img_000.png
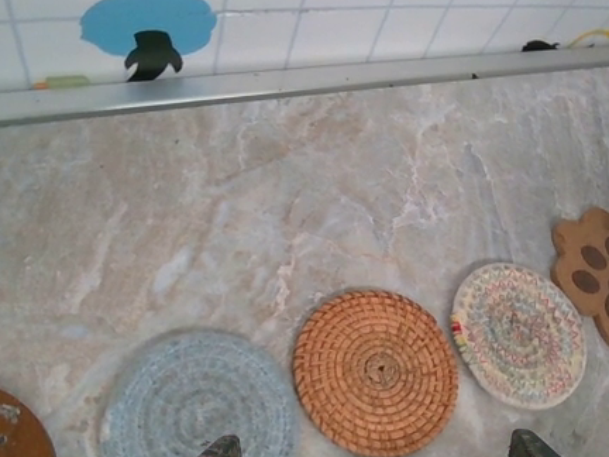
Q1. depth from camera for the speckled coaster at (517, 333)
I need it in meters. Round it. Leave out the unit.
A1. 0.39

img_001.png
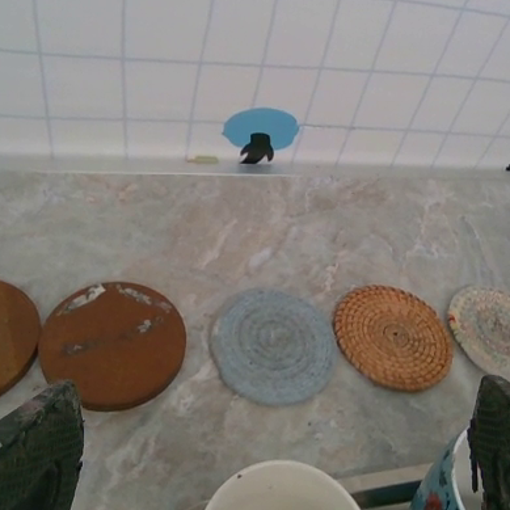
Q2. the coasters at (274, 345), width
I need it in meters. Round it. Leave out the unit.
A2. 0.10

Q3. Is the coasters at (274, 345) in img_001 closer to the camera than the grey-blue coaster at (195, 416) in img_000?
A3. No.

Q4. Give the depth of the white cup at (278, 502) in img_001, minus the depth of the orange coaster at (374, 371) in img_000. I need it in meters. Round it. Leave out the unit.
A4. -0.08

